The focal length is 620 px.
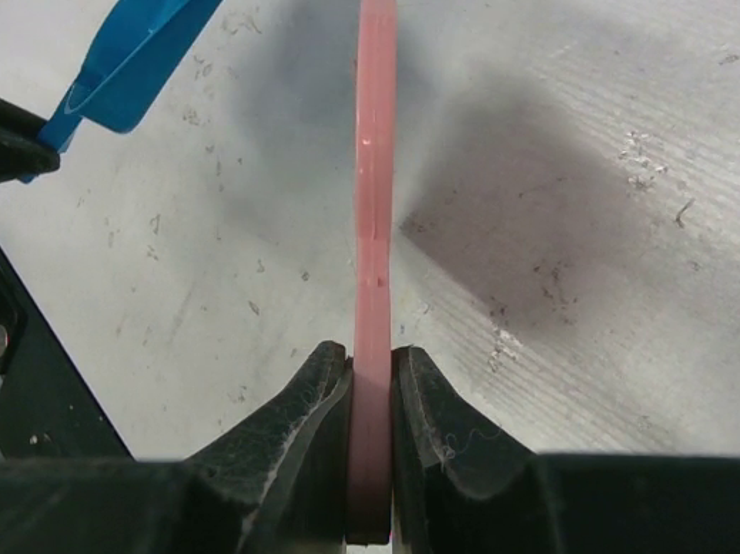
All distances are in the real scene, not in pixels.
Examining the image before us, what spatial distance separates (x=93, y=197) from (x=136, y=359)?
0.145m

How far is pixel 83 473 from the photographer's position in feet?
0.108

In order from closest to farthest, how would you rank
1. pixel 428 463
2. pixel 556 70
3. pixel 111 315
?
pixel 428 463 → pixel 556 70 → pixel 111 315

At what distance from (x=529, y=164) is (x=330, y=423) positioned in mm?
198

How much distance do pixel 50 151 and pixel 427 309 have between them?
20.4 cm

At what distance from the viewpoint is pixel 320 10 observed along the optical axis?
352 mm

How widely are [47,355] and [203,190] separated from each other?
235 millimetres

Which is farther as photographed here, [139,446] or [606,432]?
[139,446]

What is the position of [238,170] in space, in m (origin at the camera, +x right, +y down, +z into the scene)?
(-0.081, -0.066, 0.386)

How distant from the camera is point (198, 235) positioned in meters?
0.408

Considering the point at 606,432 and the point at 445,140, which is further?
the point at 445,140

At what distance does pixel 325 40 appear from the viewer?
1.138 feet

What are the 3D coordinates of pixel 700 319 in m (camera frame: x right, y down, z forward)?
(0.119, 0.015, 0.219)

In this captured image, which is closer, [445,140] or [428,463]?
[428,463]

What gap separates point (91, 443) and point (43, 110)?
30.6 cm

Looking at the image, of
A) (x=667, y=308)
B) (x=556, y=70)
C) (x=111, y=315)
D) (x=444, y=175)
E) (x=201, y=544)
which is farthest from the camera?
(x=111, y=315)

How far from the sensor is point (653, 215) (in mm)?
232

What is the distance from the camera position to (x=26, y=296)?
562 mm

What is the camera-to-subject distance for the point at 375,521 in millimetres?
111

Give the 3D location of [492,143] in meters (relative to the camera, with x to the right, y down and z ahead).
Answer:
(0.055, -0.060, 0.277)

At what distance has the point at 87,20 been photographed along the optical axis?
20.60 inches

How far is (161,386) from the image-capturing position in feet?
1.385

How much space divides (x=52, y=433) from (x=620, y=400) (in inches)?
18.04
